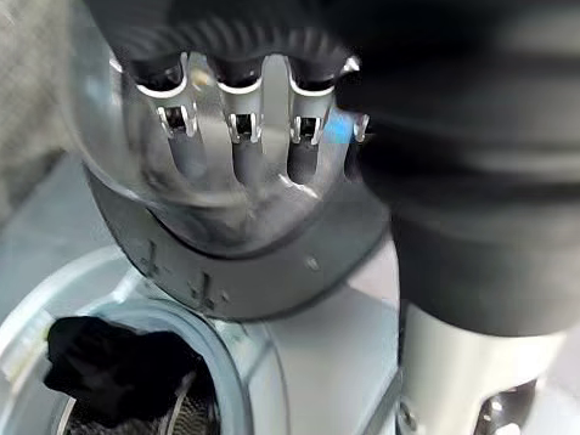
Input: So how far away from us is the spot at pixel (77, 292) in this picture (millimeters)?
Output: Around 502 mm.
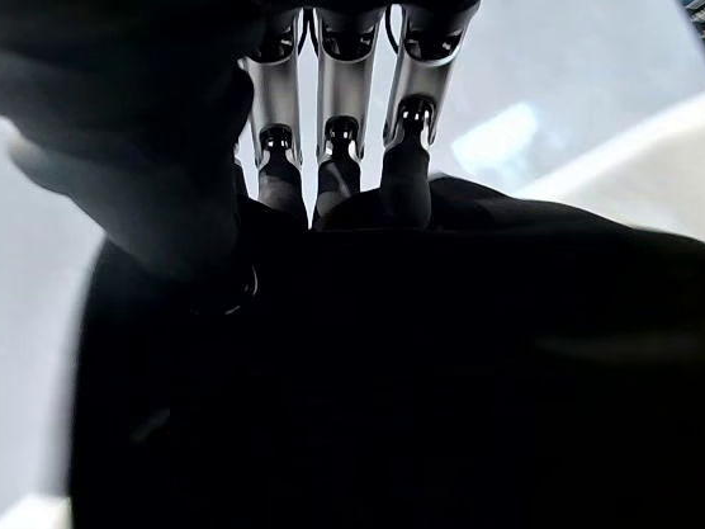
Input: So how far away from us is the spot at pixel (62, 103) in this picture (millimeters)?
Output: Around 65 mm.
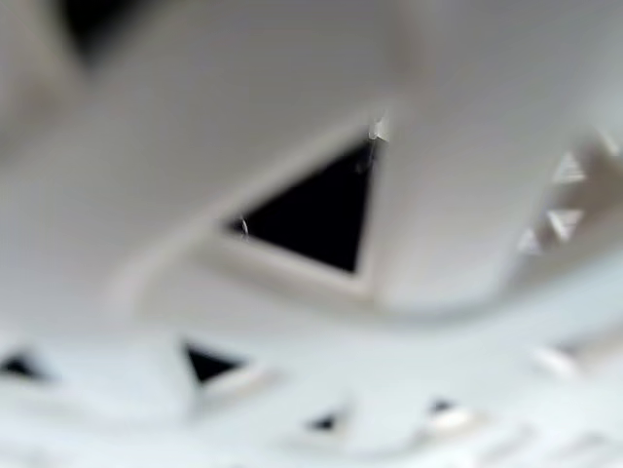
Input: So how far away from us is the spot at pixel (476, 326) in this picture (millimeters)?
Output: Around 55 mm.
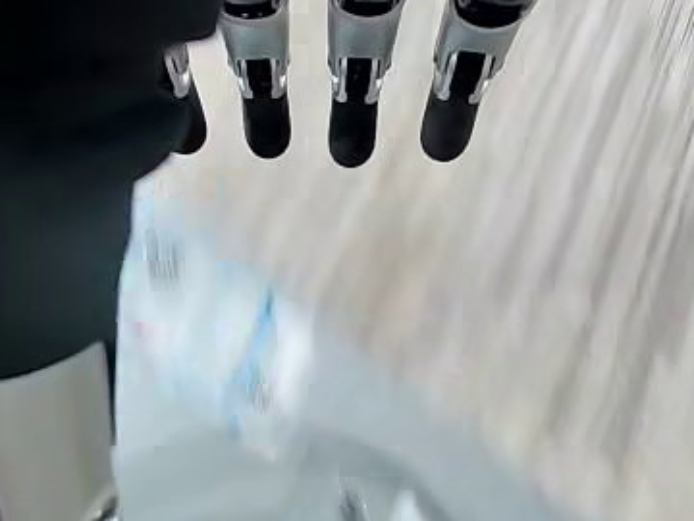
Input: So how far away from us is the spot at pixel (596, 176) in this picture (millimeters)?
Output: Around 995 mm.
